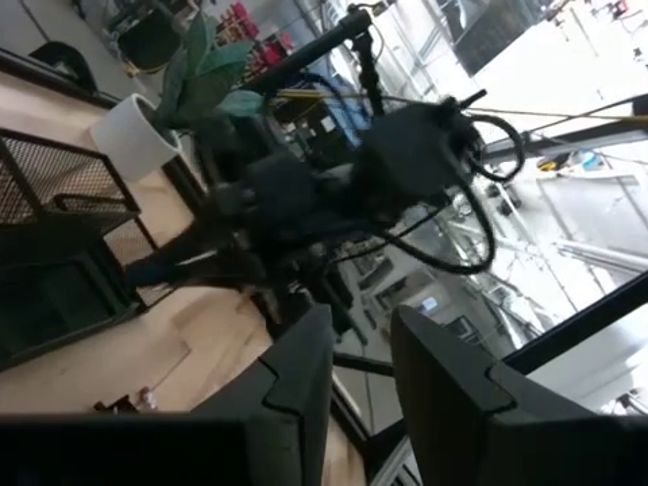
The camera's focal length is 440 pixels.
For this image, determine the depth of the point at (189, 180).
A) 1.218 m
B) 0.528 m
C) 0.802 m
C
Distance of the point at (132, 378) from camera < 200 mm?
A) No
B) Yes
A
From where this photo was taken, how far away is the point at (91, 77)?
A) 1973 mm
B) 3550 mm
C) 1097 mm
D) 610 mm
D
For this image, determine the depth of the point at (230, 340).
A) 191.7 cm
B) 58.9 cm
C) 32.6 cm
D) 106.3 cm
B
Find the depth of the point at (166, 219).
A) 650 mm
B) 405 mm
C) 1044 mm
A
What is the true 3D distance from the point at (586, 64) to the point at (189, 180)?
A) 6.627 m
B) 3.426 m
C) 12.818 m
B
